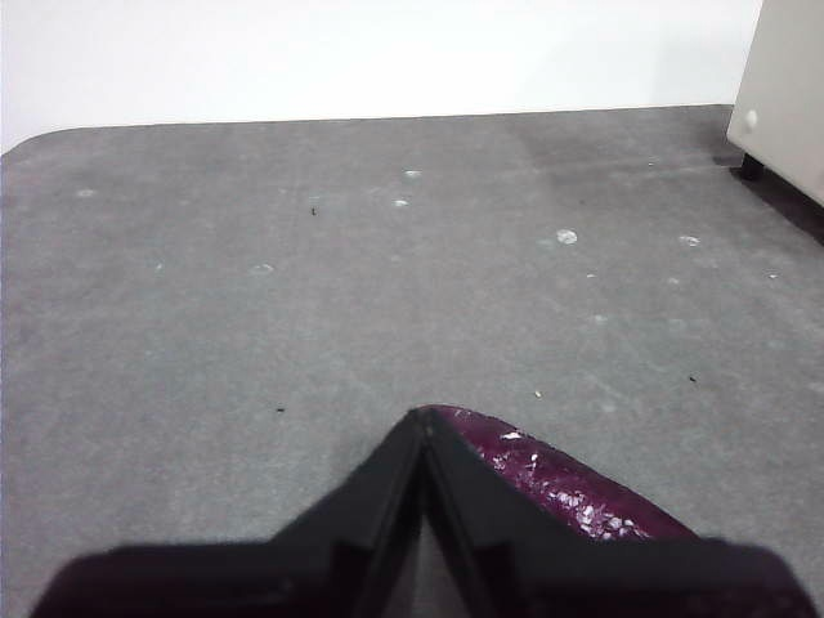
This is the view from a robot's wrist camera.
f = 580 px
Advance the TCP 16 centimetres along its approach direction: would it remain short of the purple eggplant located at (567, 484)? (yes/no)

no

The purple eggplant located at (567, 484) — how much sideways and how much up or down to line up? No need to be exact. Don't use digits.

five centimetres to the right, then six centimetres down

